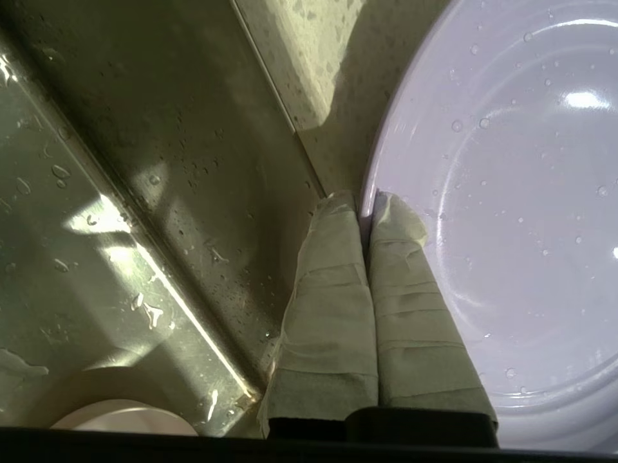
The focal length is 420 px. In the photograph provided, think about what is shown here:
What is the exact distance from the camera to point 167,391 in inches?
12.22

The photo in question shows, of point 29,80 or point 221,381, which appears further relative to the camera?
point 221,381

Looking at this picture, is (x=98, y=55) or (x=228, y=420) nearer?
(x=98, y=55)

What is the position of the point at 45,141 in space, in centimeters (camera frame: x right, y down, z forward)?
(-15.9, -5.4, 25.1)

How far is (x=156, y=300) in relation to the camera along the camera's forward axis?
0.30 m

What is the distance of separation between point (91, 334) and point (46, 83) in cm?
16.0

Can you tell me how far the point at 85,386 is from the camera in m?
0.28

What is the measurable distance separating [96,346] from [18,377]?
46 millimetres

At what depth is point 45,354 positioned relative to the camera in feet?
0.87

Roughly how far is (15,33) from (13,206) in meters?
0.10

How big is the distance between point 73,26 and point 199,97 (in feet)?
0.25

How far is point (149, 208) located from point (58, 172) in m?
0.06

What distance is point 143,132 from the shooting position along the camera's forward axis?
257 mm

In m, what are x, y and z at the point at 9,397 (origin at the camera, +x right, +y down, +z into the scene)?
(-0.187, 0.104, 0.259)

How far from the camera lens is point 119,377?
0.957 feet

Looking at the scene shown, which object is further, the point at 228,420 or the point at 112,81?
the point at 228,420

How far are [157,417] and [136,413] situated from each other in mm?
15

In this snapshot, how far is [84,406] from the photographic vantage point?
28.2 centimetres

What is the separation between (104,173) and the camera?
0.27 m

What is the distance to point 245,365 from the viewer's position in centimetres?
34.3

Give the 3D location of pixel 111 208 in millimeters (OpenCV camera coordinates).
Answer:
(-130, -15, 273)
